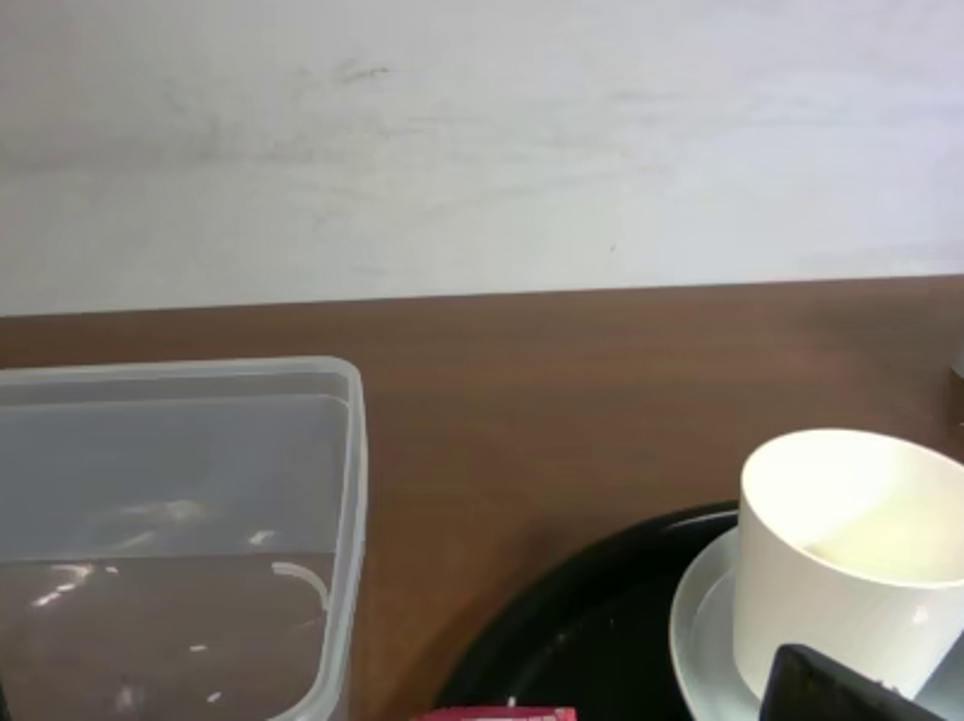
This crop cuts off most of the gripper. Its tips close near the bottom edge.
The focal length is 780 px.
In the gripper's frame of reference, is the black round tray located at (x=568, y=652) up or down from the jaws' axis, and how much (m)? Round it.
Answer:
0.15 down
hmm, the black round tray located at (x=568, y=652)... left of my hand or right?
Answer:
right
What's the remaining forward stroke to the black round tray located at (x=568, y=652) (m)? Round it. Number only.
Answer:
0.17
